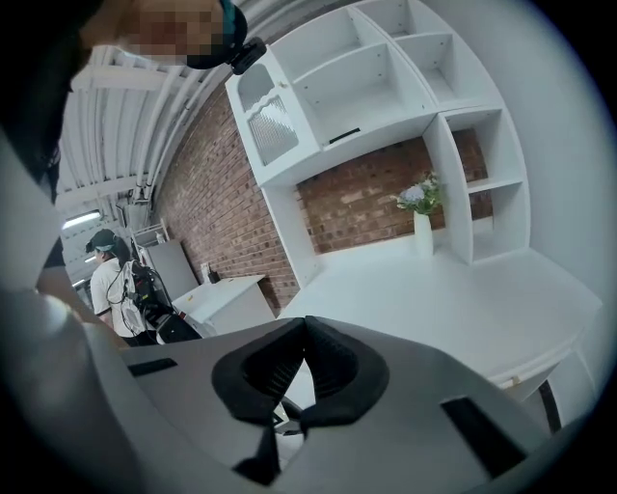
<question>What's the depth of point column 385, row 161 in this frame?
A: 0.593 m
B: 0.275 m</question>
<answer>A</answer>
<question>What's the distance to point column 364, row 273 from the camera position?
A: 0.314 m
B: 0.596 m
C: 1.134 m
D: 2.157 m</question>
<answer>B</answer>
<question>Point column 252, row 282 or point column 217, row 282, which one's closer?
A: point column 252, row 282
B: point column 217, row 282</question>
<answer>A</answer>
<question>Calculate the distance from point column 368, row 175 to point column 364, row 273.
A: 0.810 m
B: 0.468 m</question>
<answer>B</answer>
